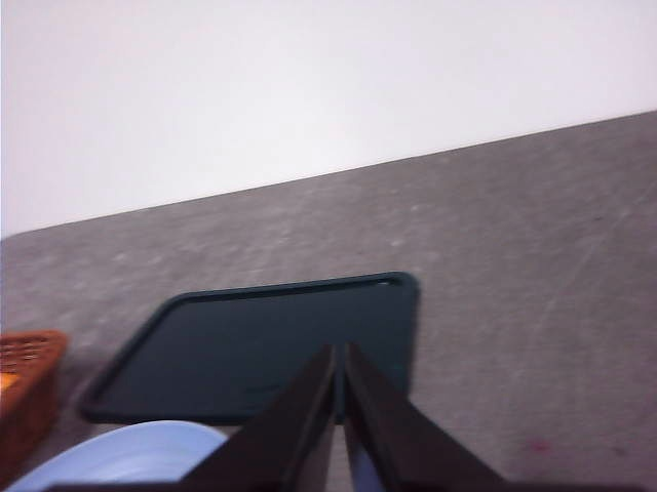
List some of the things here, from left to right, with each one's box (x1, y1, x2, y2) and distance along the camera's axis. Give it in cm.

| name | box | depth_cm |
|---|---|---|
| brown basket | [0, 330, 67, 489] | 33.1 |
| orange object | [0, 372, 20, 394] | 35.8 |
| light blue plate | [6, 420, 227, 492] | 30.0 |
| dark green tray | [80, 273, 418, 425] | 38.0 |

